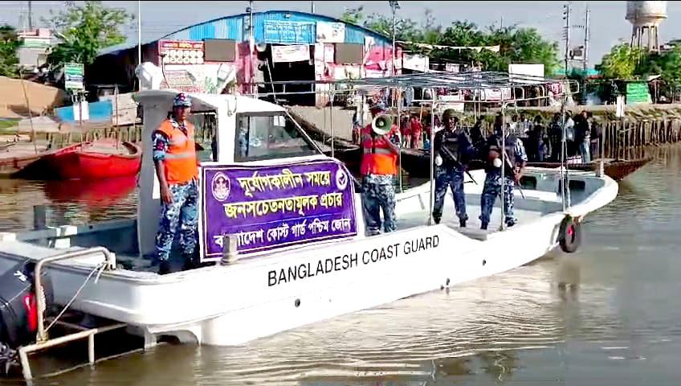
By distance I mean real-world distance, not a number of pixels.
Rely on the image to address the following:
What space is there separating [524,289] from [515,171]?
146cm

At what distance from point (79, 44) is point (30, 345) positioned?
31642 millimetres

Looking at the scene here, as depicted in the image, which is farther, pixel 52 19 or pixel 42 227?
pixel 52 19

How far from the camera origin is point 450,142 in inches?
398

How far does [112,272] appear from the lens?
21.7 ft

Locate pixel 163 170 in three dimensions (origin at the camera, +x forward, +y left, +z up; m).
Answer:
(7.06, 1.49, 0.19)

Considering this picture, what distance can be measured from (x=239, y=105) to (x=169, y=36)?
23.1 meters

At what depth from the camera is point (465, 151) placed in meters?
10.0

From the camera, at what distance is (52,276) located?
6906 mm

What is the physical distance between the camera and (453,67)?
116 feet

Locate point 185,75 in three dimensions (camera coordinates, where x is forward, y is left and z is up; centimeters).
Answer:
(2839, 525, 397)

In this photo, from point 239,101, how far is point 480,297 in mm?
3454

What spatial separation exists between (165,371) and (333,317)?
1.81 m

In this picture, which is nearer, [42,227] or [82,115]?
[42,227]

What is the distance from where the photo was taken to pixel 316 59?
32094 mm

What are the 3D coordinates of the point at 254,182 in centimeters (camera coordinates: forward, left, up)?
(750, 76, 10)

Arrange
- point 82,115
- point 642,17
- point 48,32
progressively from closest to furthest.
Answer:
point 82,115
point 48,32
point 642,17

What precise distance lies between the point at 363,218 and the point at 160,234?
10.4 ft

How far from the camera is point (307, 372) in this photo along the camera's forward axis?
6.93 m

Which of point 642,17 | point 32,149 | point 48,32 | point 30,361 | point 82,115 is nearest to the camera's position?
point 30,361

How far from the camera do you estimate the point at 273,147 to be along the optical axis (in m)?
8.11

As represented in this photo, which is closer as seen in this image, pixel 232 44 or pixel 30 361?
pixel 30 361

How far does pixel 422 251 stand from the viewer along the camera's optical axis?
28.7 ft
